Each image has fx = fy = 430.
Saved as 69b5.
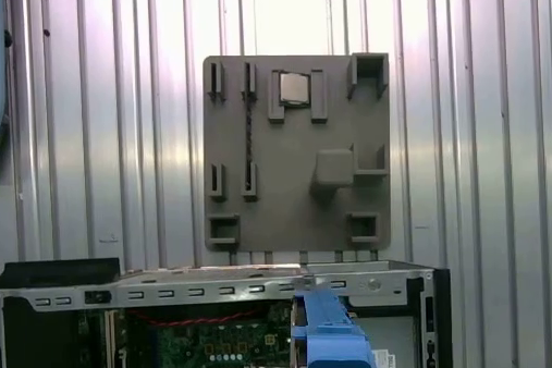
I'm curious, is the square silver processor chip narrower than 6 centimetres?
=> yes
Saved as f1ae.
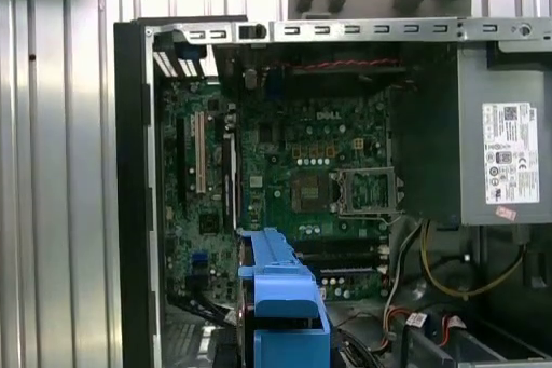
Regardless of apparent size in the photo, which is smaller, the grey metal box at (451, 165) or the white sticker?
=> the white sticker
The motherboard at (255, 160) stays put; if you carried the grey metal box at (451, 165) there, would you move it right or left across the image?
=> left
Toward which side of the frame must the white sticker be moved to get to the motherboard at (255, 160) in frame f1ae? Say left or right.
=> left
